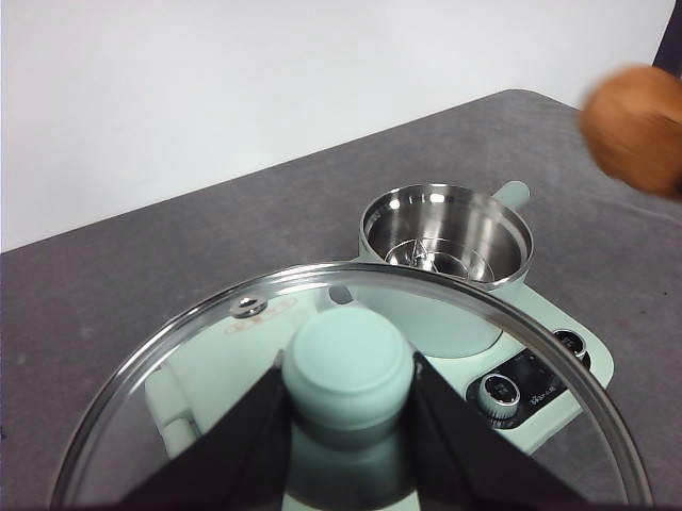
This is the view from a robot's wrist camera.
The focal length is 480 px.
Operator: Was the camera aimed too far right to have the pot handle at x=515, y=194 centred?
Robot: no
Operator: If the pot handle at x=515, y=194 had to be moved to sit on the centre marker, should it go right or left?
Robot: left
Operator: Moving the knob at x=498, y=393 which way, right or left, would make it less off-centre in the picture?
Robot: left
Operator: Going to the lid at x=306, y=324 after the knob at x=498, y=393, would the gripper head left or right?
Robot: left
